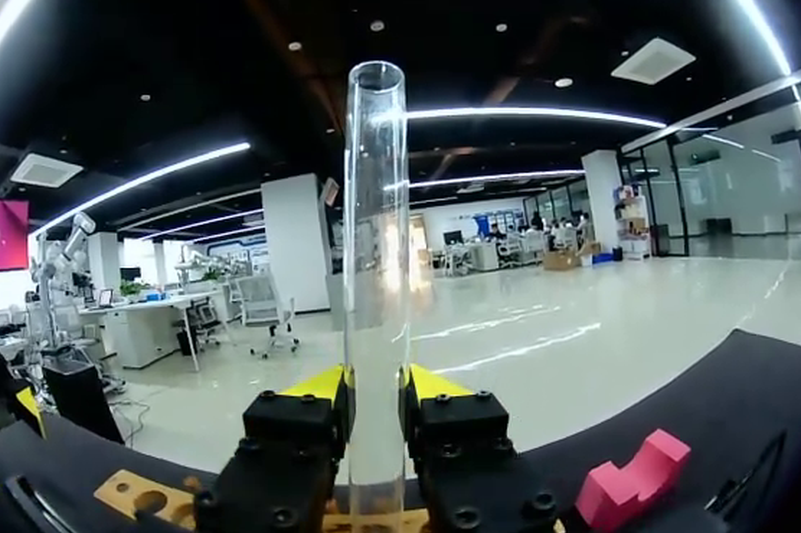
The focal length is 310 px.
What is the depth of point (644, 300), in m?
2.564
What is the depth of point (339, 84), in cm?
282.4
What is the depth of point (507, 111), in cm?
351.0
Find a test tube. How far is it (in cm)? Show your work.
Location: (376, 206)
Edge pixels: (345, 311), (408, 311)
Apparent size = 408 - 345 = 63 px
Physical size: about 2.0 cm
Depth = focal length * physical size / apparent size = 310 * 2.0 / 63 = 9.8 cm
